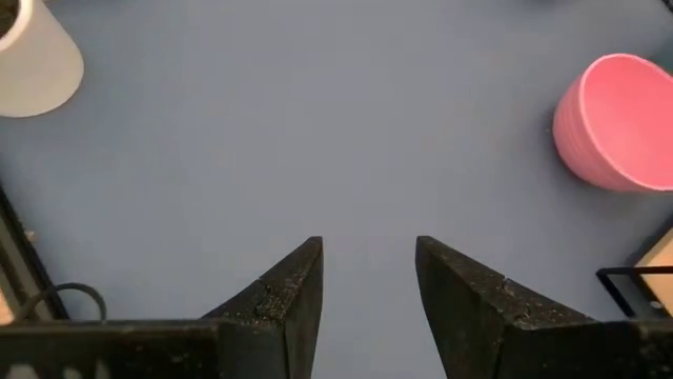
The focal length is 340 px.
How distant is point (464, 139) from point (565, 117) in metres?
0.103

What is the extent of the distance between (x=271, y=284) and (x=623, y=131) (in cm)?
49.9

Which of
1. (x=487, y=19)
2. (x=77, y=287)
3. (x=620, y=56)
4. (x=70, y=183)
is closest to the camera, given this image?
(x=77, y=287)

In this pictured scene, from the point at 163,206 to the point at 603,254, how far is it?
1.523 feet

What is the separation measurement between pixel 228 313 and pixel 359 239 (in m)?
0.271

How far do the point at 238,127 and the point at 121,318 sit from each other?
0.190 meters

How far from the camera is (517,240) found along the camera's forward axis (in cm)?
36.2

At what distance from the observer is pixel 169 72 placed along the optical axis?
1.078 ft

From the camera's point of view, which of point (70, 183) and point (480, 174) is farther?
point (480, 174)

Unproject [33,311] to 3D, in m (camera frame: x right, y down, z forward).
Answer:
(-0.219, 0.085, 0.241)

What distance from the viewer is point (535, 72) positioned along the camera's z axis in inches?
16.90

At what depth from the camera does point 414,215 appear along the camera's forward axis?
0.345 m

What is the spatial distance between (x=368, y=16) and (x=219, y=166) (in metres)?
0.246

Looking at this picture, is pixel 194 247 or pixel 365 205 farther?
pixel 365 205

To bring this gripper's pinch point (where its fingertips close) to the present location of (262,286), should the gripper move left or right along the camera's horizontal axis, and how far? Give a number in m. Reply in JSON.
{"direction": "left", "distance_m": 0.026}

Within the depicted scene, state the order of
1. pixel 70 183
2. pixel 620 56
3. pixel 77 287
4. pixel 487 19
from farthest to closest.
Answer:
pixel 487 19 → pixel 620 56 → pixel 70 183 → pixel 77 287

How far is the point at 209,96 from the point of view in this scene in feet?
1.087

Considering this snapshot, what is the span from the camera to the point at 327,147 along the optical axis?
34.3 cm

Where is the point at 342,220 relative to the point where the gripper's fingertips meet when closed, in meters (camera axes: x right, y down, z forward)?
(-0.008, 0.008, 0.218)

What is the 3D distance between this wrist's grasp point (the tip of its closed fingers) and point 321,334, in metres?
0.219

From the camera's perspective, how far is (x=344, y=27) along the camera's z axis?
0.384 metres

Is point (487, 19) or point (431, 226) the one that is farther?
point (487, 19)

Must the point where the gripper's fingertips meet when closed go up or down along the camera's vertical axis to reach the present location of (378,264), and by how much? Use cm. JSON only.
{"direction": "down", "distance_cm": 5.0}

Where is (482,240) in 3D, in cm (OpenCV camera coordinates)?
(14.8, 5.1, 35.4)

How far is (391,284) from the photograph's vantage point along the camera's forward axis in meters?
0.322

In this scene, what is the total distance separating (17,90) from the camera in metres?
0.261

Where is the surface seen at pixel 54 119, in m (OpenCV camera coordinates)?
(-0.252, -0.064, 0.296)
